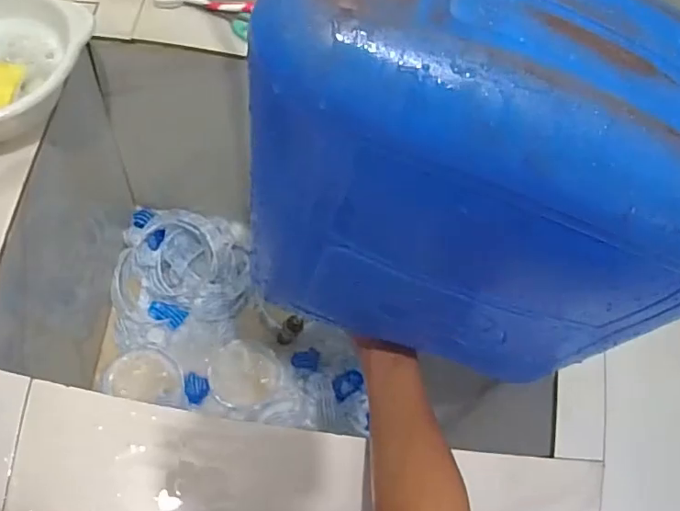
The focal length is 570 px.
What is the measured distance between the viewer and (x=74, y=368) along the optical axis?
2.634 ft

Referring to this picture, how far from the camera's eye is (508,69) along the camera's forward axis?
8.99 inches

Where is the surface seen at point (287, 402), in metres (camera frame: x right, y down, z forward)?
(-0.079, 0.231, 0.871)

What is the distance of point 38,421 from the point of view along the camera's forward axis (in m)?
0.424

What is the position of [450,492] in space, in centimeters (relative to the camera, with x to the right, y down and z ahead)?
(9.4, 17.9, 41.0)

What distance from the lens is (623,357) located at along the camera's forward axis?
2.009 feet

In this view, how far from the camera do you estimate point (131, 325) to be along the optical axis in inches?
33.60

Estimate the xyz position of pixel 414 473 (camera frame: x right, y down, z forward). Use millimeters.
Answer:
(65, 167, 421)

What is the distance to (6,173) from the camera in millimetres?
502

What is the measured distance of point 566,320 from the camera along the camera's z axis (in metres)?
0.356

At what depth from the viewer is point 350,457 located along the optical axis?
0.505m

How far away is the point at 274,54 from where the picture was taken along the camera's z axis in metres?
0.238
